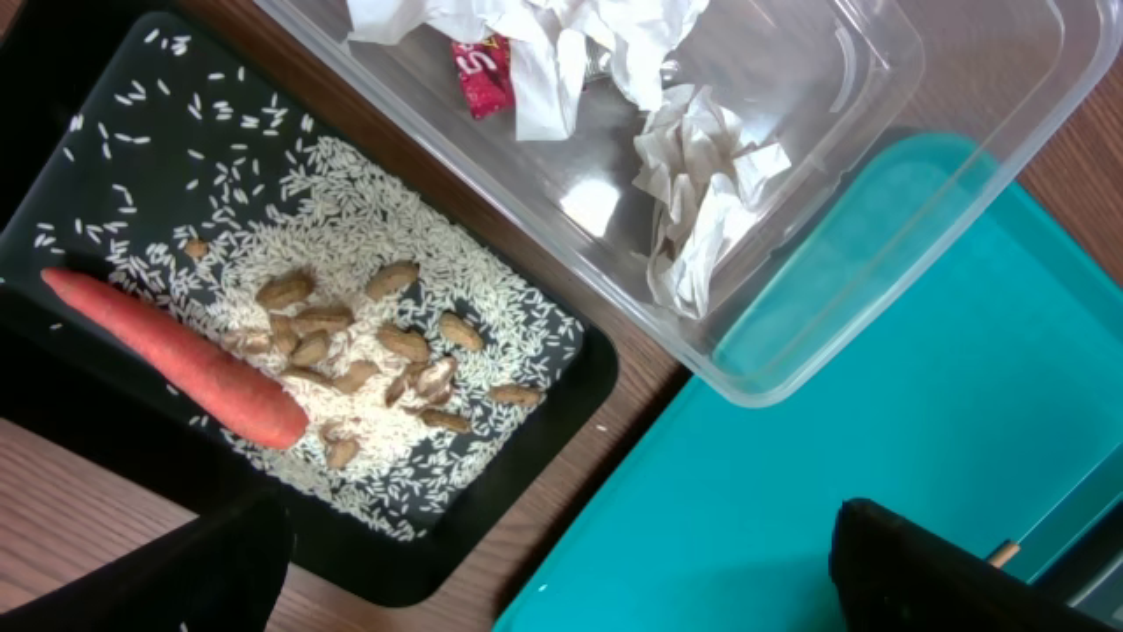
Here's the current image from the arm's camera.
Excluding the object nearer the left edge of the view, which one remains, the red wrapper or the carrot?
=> the red wrapper
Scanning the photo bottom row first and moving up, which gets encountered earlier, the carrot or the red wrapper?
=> the carrot
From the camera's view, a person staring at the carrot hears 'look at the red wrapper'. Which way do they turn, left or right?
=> right
